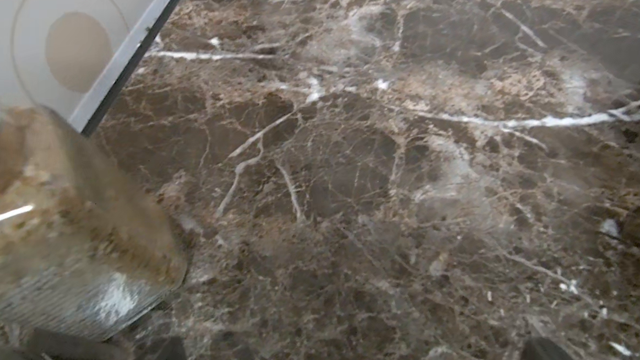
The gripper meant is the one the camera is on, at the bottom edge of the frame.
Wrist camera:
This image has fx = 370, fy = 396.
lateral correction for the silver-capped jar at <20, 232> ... left
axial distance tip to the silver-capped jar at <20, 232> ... 2.2 cm
